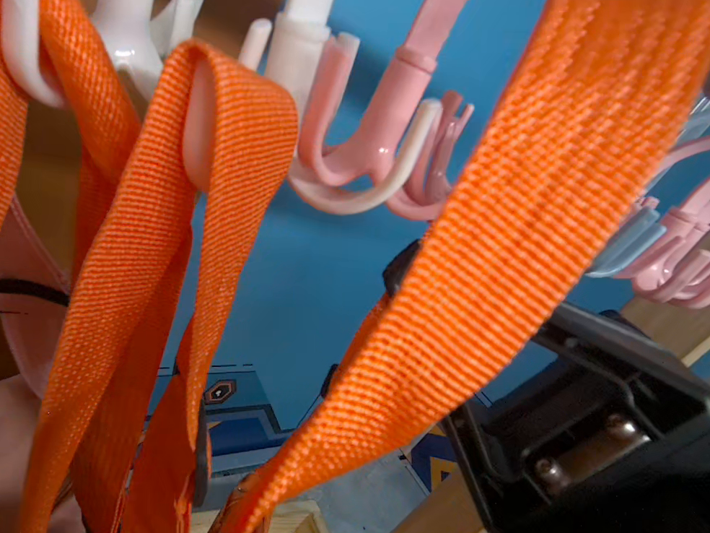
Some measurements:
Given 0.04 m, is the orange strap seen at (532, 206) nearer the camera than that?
No.
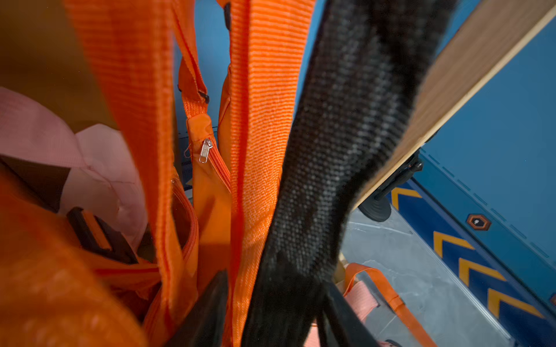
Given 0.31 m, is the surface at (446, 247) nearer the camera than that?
No.
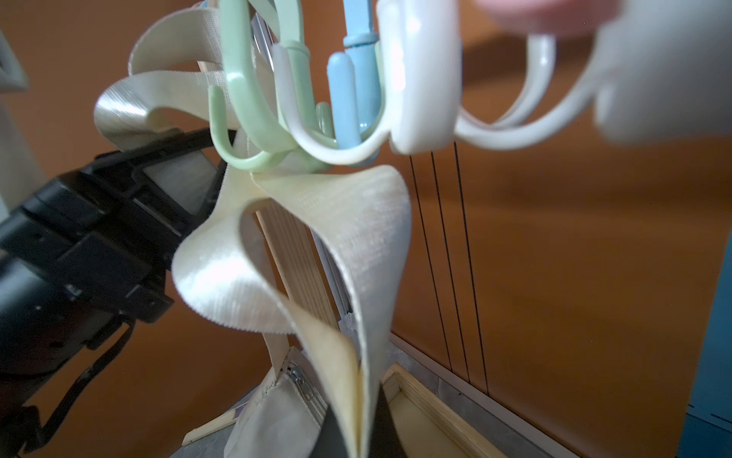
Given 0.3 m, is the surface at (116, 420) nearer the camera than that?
No.
